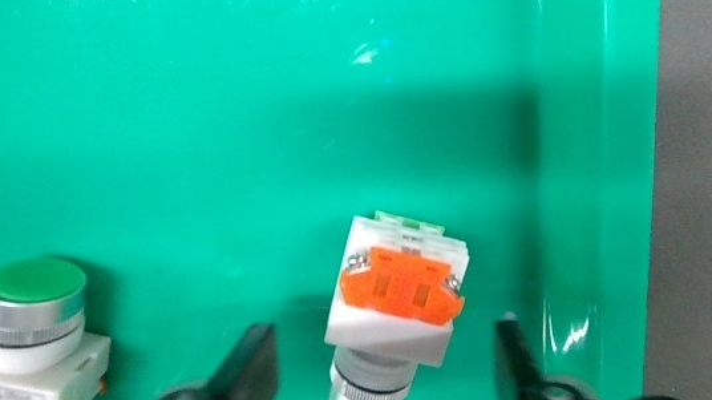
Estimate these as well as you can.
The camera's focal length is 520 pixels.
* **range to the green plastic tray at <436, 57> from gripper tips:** 9.9 cm
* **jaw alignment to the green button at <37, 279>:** Left 11.1 cm / up 2.8 cm
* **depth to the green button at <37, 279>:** 16.3 cm
